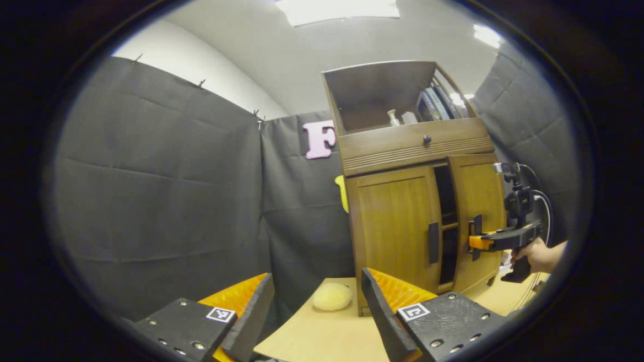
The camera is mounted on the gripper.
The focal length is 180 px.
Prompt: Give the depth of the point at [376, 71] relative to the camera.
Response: 71.9 cm

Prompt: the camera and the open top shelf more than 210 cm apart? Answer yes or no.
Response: no

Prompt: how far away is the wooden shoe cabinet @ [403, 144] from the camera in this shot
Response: 53.4 cm

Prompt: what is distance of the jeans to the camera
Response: can't see any jeans

